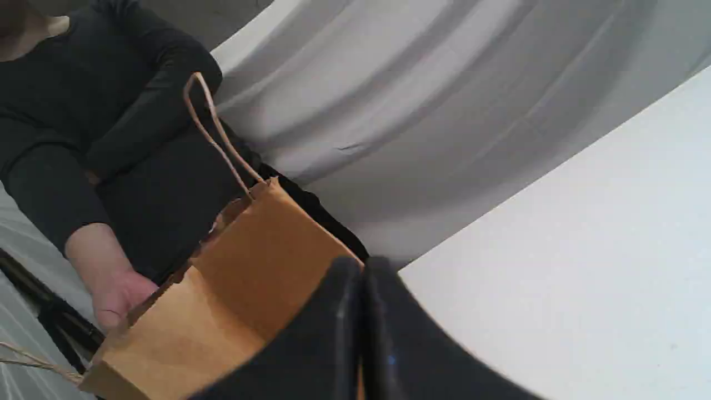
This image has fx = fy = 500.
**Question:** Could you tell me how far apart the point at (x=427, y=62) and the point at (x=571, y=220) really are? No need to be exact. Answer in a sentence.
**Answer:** They're about 353mm apart.

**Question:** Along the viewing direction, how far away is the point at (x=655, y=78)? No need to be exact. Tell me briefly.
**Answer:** Roughly 833mm.

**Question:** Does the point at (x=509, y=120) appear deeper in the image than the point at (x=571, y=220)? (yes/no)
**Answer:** Yes.

